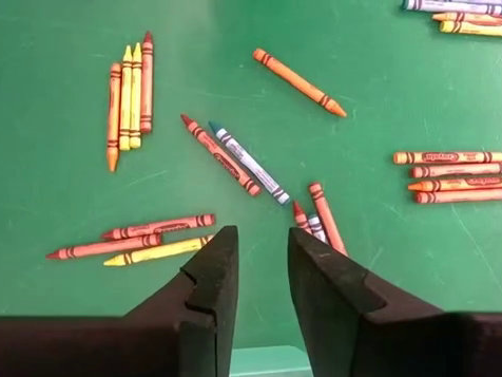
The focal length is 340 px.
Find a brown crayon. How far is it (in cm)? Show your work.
Position in the image: (200, 221)
Edges: (101, 236), (214, 218)
Span in the image = √((214 − 101)² + (236 − 218)²) = 114 px
Physical span ≈ 9.0 cm
Depth = focal length × physical span / span in the image = 340 × 9.0 / 114 = 26.8 cm
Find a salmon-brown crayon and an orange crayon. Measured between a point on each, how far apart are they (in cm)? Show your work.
Salmon-brown crayon: pixel (205, 138), depth ≈ 27.8 cm
Orange crayon: pixel (280, 69), depth ≈ 28.5 cm
Gap across the image ≈ 8.5 cm
Depth gap = 28.5 − 27.8 = 0.7 cm
Distance = √(gap across the image² + depth gap²) = √(8.5² + 0.7²) = 8.5 cm
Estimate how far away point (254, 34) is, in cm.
29.8
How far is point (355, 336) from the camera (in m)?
0.063
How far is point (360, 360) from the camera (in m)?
0.062
